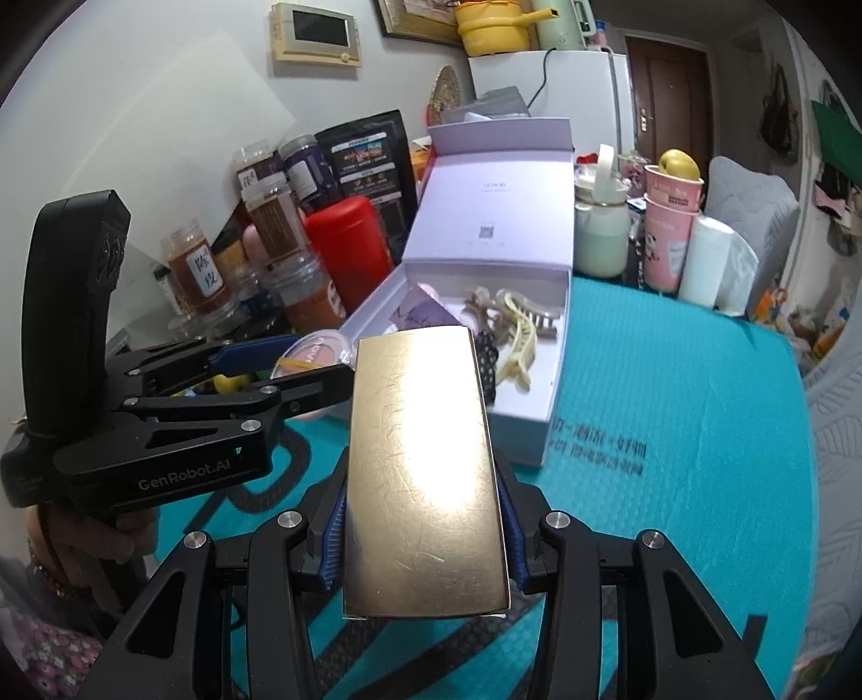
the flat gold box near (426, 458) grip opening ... 4.5 centimetres
